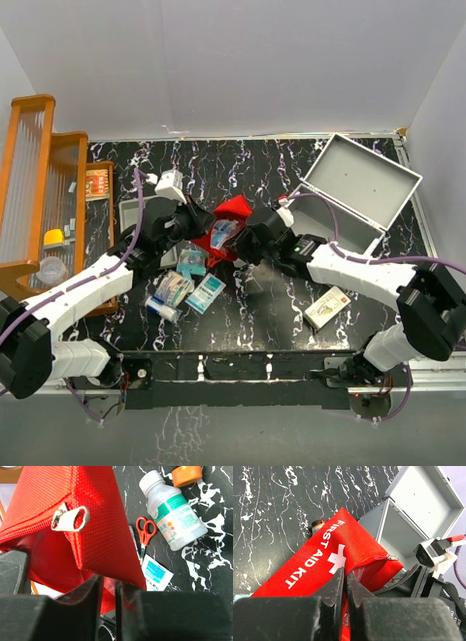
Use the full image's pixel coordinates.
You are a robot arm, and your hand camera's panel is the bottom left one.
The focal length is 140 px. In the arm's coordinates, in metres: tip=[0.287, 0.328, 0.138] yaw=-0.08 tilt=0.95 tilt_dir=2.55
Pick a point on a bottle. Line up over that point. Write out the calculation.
Bottle: at (175, 513)
Spot straight below the gripper: (170, 543)
Gap right in the image ≈ 0.019 m
Gap up in the image ≈ 0.052 m
Image right, in the arm's axes = (cos(yaw), sin(yaw)) = (cos(-0.08), sin(-0.08)) = (0.997, -0.080)
Image up, in the arm's axes = (-sin(yaw), cos(yaw)) = (0.080, 0.997)
Move = gap right × image right + gap up × image up = 0.019 × (0.997, -0.080) + 0.052 × (0.080, 0.997) = (0.023, 0.050) m
Target = tip + move = (0.287, 0.328) + (0.023, 0.050) = (0.310, 0.378) m
Length of the move = √(0.023² + 0.050²) = 0.055 m
Lined up before moving (within 0.02 m)? 0.055 ≥ 0.02, so no
